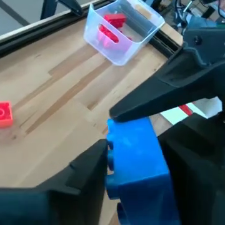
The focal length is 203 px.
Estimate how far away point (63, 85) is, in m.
0.39
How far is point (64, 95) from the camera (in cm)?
37.7
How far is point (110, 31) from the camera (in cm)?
43.3
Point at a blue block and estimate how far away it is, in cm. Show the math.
Position in the image: (134, 162)
Edges: (107, 180), (167, 167)
Size in pixels = √((167 - 107)² + (180 - 167)²) = 61 px
Real size ≈ 2.5 cm
Distance from the camera = focal length × real size / size in pixels = 203 × 2.5 / 61 = 8.3 cm
